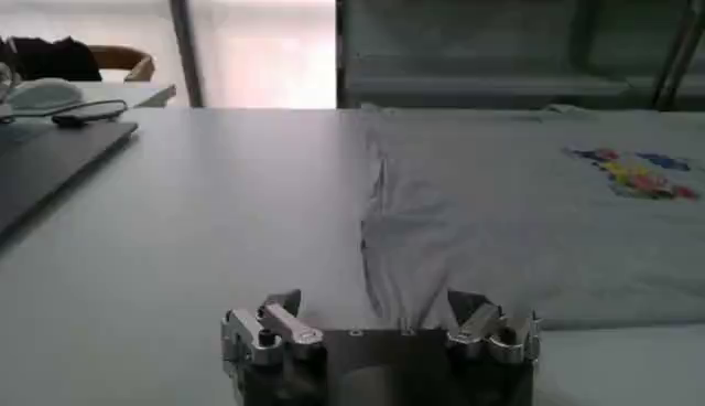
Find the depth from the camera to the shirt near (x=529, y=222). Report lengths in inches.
12.5
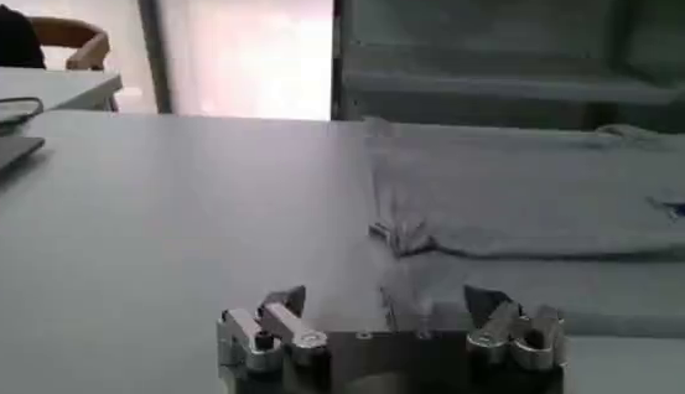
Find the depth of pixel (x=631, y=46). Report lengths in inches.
49.2
